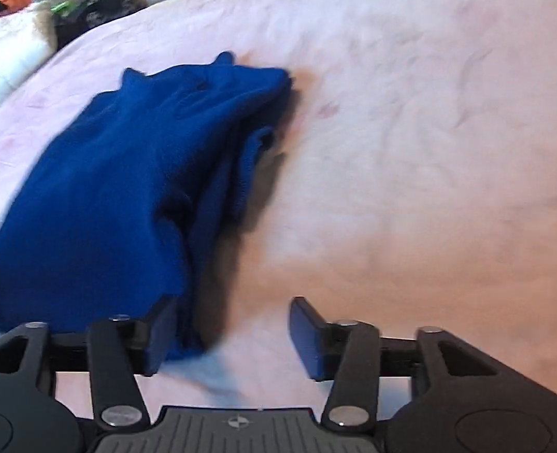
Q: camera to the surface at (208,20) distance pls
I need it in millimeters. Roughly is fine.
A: approximately 469 millimetres
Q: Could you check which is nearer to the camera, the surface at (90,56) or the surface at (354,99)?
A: the surface at (354,99)
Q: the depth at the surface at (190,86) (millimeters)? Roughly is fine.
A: approximately 296 millimetres
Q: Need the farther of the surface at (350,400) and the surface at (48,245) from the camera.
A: the surface at (48,245)
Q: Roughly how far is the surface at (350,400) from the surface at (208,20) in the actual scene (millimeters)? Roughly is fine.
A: approximately 522 millimetres
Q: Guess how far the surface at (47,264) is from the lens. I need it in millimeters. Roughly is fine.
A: approximately 210 millimetres
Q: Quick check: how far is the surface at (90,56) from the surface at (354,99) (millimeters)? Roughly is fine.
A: approximately 527 millimetres
